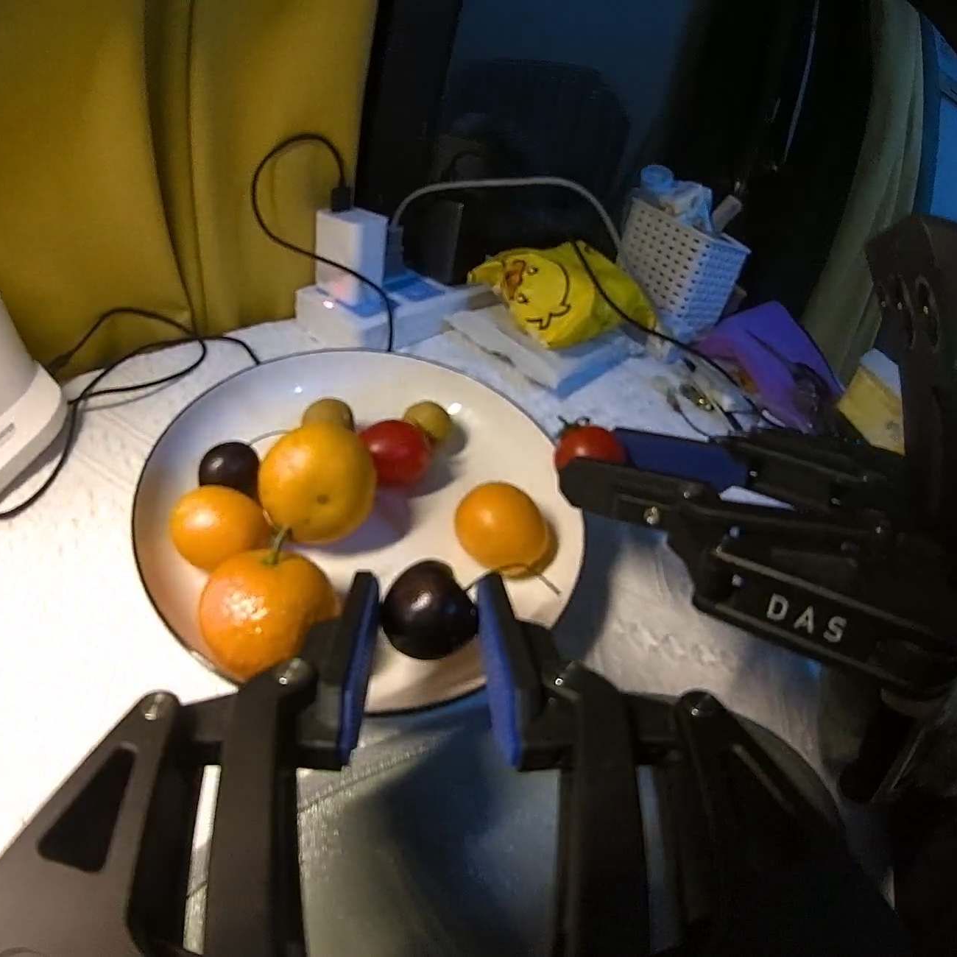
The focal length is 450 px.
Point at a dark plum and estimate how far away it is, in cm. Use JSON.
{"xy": [428, 619], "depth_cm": 11.1}
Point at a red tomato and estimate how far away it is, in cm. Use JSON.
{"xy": [397, 451], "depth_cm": 18.2}
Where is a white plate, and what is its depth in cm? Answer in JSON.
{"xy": [252, 413], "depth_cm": 20.1}
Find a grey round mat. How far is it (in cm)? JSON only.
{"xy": [428, 810], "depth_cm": 11.4}
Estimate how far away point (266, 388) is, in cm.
20.7
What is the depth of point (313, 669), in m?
0.079
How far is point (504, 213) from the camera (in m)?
0.285
